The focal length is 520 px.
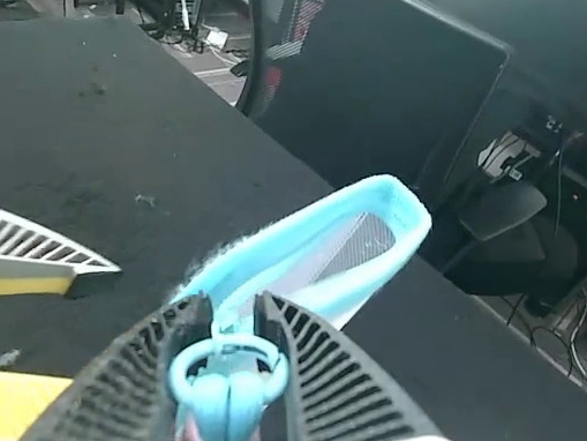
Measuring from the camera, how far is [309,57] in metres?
0.73

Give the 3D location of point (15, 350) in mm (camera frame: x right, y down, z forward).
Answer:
(-173, 81, 319)

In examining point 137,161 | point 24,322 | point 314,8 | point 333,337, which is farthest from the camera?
point 314,8

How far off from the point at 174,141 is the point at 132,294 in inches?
7.64

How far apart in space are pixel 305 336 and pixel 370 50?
0.61 meters

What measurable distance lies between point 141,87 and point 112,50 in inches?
2.97

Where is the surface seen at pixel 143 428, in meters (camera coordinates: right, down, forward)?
(-0.024, 0.033, 0.083)

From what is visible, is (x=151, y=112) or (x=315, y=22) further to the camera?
(x=315, y=22)

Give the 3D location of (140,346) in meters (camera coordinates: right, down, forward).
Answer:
(-0.030, 0.025, 0.103)

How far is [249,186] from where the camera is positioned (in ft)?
1.65

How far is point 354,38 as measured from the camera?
26.35 inches

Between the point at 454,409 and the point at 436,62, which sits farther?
the point at 436,62

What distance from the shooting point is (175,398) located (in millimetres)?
96

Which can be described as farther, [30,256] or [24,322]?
[24,322]

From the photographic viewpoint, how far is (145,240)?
1.362 feet

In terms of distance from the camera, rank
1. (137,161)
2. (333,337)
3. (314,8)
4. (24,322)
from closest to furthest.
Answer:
(333,337)
(24,322)
(137,161)
(314,8)

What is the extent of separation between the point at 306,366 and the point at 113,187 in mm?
382

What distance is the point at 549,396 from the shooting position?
1.445ft

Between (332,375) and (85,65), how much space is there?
556 mm

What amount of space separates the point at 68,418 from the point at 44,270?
64mm

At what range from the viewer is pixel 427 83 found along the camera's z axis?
63.3cm

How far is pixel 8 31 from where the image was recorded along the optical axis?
559 millimetres

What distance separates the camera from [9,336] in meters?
0.32
